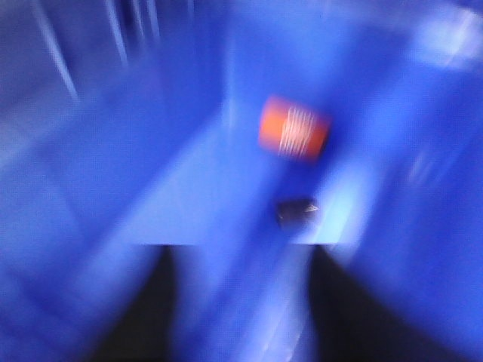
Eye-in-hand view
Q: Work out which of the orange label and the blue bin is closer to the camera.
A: the blue bin
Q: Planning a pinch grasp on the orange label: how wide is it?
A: roughly 3.1 inches
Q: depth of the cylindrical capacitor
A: roughly 14.9 inches
